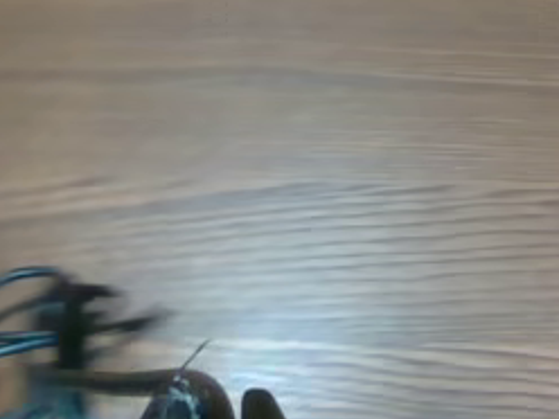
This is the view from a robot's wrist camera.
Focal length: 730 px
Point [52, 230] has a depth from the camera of 54.5 centimetres.
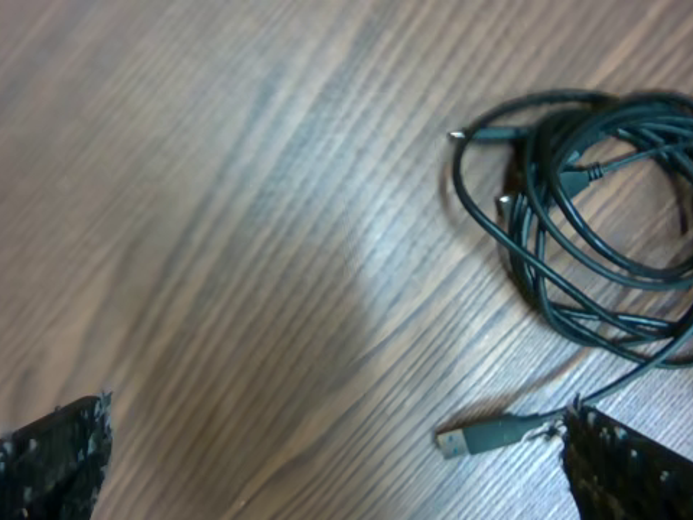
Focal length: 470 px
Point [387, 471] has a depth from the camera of 23.4 centimetres.
